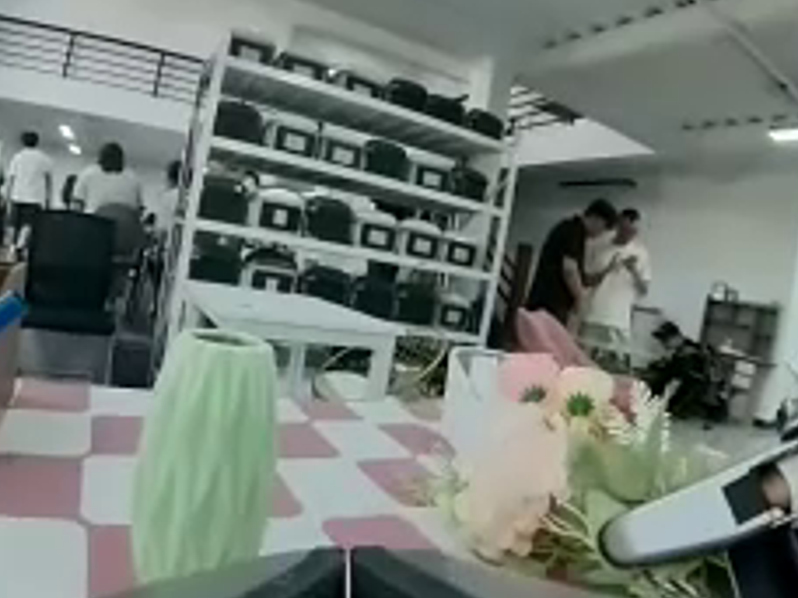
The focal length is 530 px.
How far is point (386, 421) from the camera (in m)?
0.550
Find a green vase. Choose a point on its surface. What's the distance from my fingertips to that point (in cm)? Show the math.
Where the fingertips would meet: at (379, 537), depth ≈ 11.0 cm
Green vase: at (215, 442), depth ≈ 17.9 cm
Forward = object depth - fingertip depth = 17.9 - 11.0 = 6.9 cm
Right of the fingertips ≈ -5.3 cm
Down from the fingertips ≈ -0.2 cm
Distance = √(forward² + right² + down²) = √(6.9² + (-5.3)² + (-0.2)²) = 8.7 cm
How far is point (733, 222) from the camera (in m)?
4.590
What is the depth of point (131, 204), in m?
2.968
